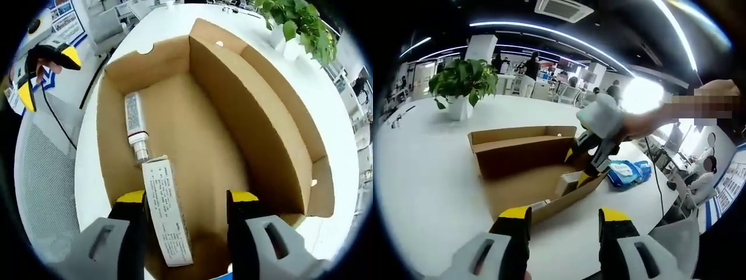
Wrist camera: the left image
Input: The white tube at x=135, y=129 vs the point at x=271, y=52: is the first one nearer the camera?
Output: Yes
Input: Checking: how far is the shoe box at x=233, y=133 from the white tube at x=135, y=129?
Output: Close to 0.140 m.
Input: Distance between the point at x=237, y=183 and the point at x=269, y=87 please
Output: Around 0.184 m.
Input: Please tell me whether the point at x=207, y=205 or the shoe box at x=233, y=133 is farther from the camera.
Output: It's the shoe box at x=233, y=133.
Input: Please identify which of the point at x=284, y=106 and the point at x=92, y=113 is nearest the camera.
Output: The point at x=284, y=106, by the look of it.
Input: Report the depth value at the point at x=216, y=100.
Output: The point at x=216, y=100 sits about 0.180 m away.
Input: I'm wondering how far the point at x=216, y=100 is from the point at x=284, y=106.
Output: Estimated: 0.140 m.
